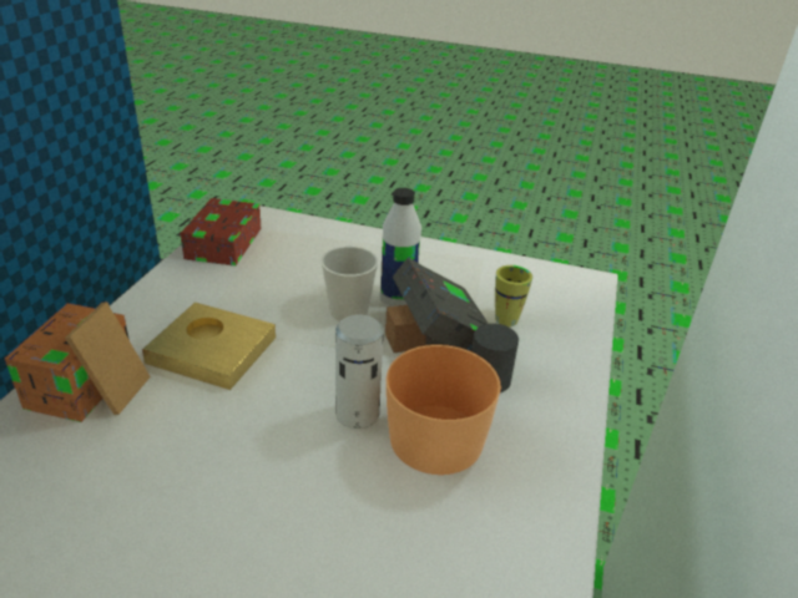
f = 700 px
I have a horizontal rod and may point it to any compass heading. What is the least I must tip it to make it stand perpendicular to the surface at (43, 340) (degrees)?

90 deg

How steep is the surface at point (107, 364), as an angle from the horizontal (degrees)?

70 deg

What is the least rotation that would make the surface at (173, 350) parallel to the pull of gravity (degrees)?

89 deg

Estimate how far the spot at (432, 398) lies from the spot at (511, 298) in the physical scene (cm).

20.6 centimeters

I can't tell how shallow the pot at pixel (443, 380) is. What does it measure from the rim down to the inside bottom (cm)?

8.7 centimeters

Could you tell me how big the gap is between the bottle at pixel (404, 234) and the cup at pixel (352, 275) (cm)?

1.6 centimeters

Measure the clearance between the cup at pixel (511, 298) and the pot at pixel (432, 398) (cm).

18.1 centimeters

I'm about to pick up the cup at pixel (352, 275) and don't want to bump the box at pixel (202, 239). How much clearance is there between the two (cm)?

17.9 centimeters

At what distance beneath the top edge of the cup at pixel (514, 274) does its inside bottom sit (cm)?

7.4 centimeters

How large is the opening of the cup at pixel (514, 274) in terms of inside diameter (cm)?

4.3 centimeters

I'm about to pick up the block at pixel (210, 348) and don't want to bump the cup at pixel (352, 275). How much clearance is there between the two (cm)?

8.7 centimeters

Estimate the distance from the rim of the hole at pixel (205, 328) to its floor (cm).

1.2 centimeters

